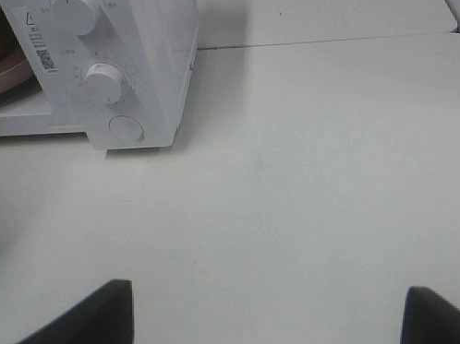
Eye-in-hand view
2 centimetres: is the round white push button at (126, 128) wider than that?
Yes
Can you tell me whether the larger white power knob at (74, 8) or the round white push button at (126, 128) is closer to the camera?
The larger white power knob, I think.
